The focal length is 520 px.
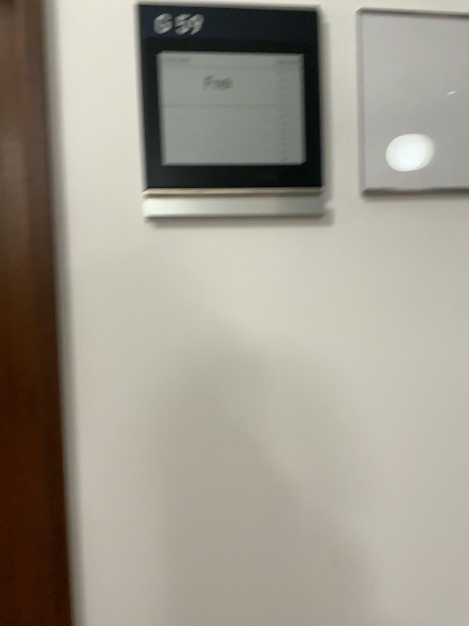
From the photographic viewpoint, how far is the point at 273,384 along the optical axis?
2.07 feet

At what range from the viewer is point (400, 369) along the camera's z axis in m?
0.65

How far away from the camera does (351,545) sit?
65 cm

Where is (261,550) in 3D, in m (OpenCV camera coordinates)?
(0.03, 0.30, 0.64)

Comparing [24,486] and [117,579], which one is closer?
[117,579]

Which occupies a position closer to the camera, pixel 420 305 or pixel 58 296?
pixel 58 296

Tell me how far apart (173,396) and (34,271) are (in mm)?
213

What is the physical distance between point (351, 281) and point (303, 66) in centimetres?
26

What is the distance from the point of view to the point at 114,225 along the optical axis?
60 centimetres

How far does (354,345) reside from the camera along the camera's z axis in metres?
0.64

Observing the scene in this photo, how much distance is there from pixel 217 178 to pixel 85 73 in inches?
7.3

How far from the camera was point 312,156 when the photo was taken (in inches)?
24.3

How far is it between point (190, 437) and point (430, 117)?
0.48m

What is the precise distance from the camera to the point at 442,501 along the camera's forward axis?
0.67 metres

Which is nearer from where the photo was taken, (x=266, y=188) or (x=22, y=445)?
(x=266, y=188)

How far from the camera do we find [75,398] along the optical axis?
0.60 m

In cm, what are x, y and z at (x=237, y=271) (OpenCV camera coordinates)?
(0, -4, 62)

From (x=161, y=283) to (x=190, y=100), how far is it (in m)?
0.21

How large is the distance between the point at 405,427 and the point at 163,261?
14.4 inches

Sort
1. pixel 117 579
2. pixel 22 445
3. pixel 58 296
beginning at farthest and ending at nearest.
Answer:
pixel 22 445, pixel 117 579, pixel 58 296

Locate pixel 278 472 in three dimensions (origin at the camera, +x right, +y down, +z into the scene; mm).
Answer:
(55, 202, 636)

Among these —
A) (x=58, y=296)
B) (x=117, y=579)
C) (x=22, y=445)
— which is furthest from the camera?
(x=22, y=445)

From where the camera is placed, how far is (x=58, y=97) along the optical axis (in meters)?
0.57
